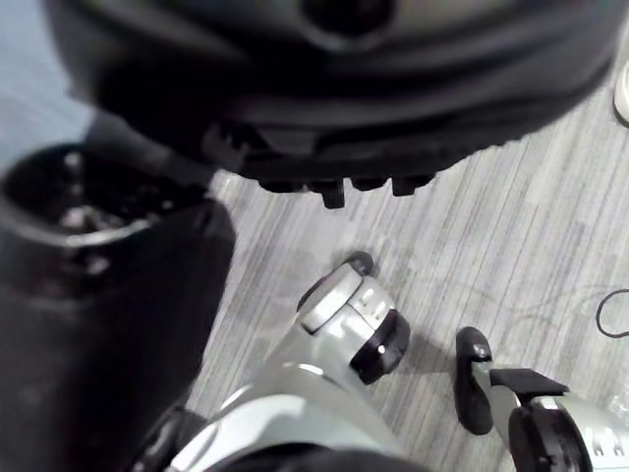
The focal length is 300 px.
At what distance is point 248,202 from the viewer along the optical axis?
0.67 meters

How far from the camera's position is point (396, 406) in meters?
0.61

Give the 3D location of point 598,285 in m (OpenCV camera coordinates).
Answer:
(0.565, 0.091, 0.603)

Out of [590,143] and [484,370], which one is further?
[590,143]

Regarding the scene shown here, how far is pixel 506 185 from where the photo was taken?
631mm

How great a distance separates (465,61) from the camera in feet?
0.15

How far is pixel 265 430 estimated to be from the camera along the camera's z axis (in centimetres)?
9.8

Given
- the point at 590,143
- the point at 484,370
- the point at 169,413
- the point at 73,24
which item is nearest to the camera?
the point at 73,24

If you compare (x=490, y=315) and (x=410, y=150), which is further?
(x=490, y=315)

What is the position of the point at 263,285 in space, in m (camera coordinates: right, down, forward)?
(-0.123, 0.096, 0.641)

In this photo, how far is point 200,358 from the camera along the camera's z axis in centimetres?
7.8

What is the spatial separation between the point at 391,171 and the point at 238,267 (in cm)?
61.5

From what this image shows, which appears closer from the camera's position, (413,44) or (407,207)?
(413,44)

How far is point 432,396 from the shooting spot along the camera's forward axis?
1.980 ft

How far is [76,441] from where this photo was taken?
0.07m

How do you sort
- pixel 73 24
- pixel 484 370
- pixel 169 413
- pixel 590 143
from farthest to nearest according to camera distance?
pixel 590 143, pixel 484 370, pixel 169 413, pixel 73 24

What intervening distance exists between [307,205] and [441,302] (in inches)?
13.82

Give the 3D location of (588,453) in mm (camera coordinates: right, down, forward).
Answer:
(233, 185, 252)

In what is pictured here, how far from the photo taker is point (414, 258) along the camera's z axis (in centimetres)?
62.9

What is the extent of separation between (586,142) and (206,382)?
95.1cm

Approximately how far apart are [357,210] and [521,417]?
0.44m

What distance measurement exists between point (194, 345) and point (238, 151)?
0.04m

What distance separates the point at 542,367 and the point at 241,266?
2.119 ft
